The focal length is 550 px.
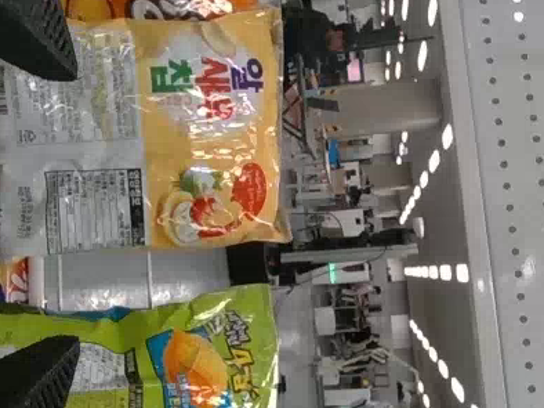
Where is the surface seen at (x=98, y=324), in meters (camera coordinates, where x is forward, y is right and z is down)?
(0.377, -0.119, 0.083)

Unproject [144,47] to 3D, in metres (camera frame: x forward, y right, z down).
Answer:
(0.372, -0.086, -0.106)

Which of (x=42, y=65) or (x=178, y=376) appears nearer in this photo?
(x=42, y=65)

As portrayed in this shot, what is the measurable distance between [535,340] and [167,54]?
0.322 metres

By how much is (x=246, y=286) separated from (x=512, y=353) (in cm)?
19.9

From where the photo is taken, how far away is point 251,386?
1.268ft

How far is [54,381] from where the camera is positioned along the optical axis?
0.473ft

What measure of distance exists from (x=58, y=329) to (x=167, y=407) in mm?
88

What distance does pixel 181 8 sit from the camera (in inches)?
15.77

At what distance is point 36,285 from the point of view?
441mm

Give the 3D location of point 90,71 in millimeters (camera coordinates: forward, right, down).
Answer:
(360, -119, -87)

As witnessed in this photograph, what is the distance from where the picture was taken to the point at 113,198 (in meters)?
0.371

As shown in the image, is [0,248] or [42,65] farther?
[0,248]

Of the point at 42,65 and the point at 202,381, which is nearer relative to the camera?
the point at 42,65

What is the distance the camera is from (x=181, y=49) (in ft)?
1.243

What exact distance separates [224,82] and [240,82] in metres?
0.013

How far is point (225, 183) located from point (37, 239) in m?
0.131

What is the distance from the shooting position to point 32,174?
36.0cm

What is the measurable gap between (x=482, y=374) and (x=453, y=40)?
0.805 feet

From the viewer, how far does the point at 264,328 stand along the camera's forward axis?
411 millimetres

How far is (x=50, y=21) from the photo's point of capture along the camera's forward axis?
5.45 inches
